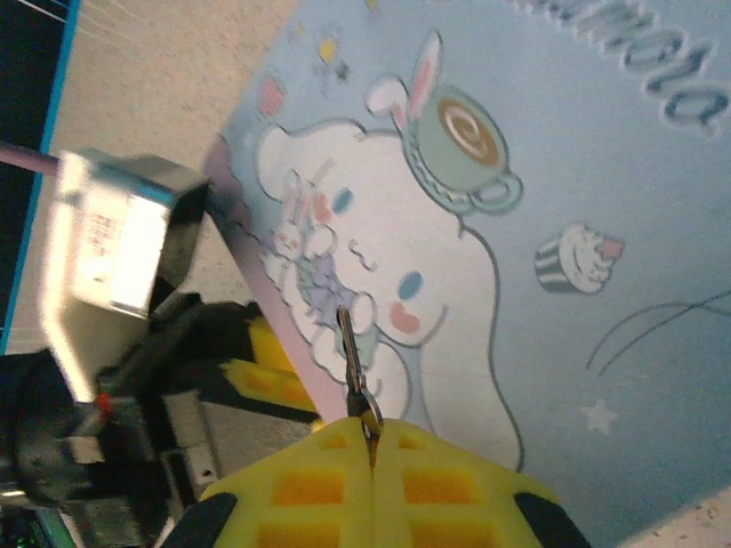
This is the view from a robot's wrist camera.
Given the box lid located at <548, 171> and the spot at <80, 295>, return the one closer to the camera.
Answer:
box lid located at <548, 171>
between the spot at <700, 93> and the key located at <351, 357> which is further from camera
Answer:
key located at <351, 357>
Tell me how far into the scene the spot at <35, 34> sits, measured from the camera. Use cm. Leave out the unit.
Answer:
57.4
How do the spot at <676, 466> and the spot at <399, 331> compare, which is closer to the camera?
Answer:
spot at <676, 466>
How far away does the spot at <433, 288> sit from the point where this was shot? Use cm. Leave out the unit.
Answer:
10.8
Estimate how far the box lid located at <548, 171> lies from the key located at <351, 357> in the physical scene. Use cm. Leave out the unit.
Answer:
5.9
